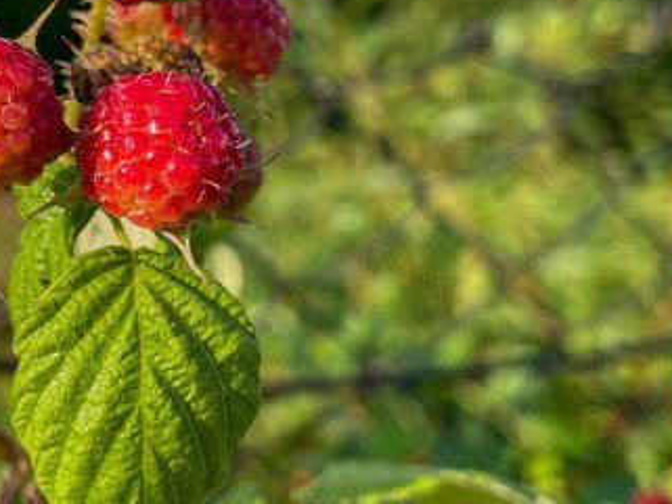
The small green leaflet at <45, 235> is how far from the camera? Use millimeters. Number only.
211
